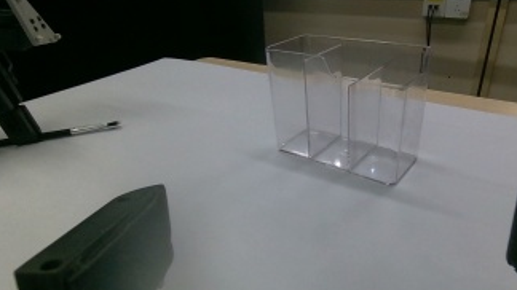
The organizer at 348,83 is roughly thirteen centimetres across.
